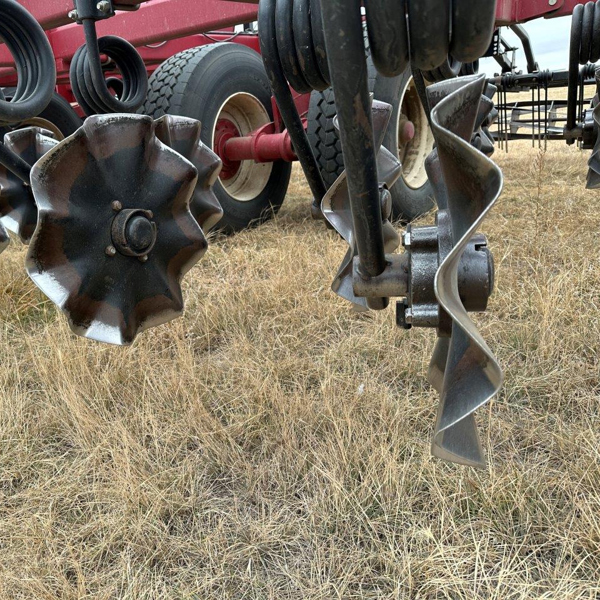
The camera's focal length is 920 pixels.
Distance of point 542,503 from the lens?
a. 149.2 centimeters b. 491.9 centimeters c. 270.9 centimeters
c
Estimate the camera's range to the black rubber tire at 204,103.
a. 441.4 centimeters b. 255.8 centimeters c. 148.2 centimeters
a
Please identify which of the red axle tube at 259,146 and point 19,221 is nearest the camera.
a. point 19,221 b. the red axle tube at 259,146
a
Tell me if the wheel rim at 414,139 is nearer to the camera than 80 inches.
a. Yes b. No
b
